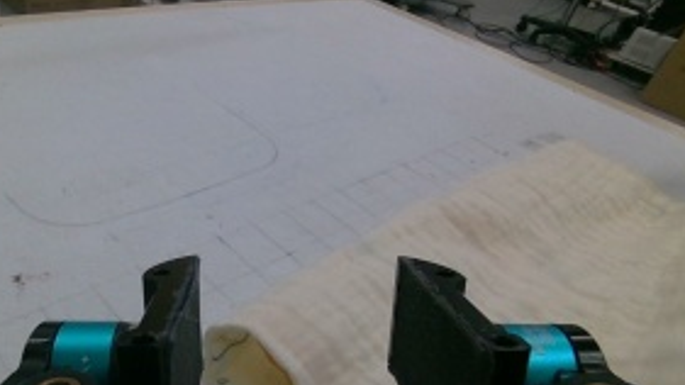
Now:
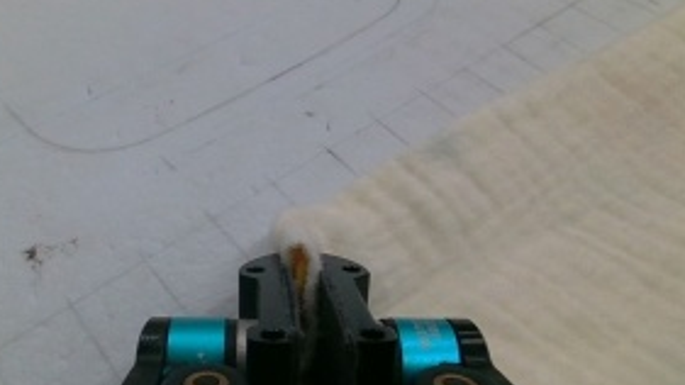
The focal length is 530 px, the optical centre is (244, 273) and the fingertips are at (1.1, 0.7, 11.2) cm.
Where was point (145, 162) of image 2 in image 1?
[98, 234]
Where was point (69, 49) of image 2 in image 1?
[52, 165]
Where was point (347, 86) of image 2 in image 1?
[235, 203]
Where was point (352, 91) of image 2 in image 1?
[238, 206]
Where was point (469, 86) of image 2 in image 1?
[313, 210]
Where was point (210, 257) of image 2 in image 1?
[136, 289]
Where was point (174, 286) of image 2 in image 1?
[111, 303]
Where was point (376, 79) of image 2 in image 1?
[254, 201]
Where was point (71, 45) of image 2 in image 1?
[54, 162]
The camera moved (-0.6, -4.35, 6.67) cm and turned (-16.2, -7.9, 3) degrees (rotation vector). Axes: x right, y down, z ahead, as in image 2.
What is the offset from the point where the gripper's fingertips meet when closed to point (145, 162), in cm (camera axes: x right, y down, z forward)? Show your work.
Same point in image 1: (98, 234)
Lens distortion: small
Without the rotation = (98, 234) rotated by (16.2, 7.9, -3) degrees = (162, 85)
Disparity in y = 85 - 162 = -77 px
Pixels from centre = 85 - 273 = -188 px
Depth = (focal length × move down - pixels from centre × move ahead) / disparity = (530 × (-4.35) - (-188) × 6.67) / (-77) = (-2305.5 - (-1253.96)) / (-77) = -1051.54 / (-77) = 13.7 cm
Right of the camera = (x - centre x) × depth / focal length = (145 - 244) × 13.7 / 530 = -2.6 cm
Down from the camera = (y - centre y) × depth / focal length = (162 - 273) × 13.7 / 530 = -2.9 cm
Offset = (right, down, depth) - fingertips = (-2.6, -2.9, 13.7) - (1.1, 0.7, 11.2) = (-3.7, -3.6, 2.5) cm
Would the fingertips close on that exact spot? no
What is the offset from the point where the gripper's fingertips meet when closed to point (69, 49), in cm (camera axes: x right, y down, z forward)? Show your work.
Same point in image 1: (52, 165)
Lens distortion: small
Without the rotation = (52, 165) rotated by (16.2, 7.9, -3) degrees = (107, 13)
Disparity in x = 107 - 69 = 38 px
Pixels from centre = 107 - 244 = -137 px
Depth = (focal length × move right - pixels from centre × move ahead) / disparity = (530 × (-0.6) - (-137) × 6.67) / 38 = (-318 - (-913.79)) / 38 = 595.79 / 38 = 15.7 cm
Right of the camera = (x - centre x) × depth / focal length = (69 - 244) × 15.7 / 530 = -5.2 cm
Down from the camera = (y - centre y) × depth / focal length = (49 - 273) × 15.7 / 530 = -6.6 cm
Offset = (right, down, depth) - fingertips = (-5.2, -6.6, 15.7) - (1.1, 0.7, 11.2) = (-6.3, -7.3, 4.5) cm
Would the fingertips close on that exact spot? no
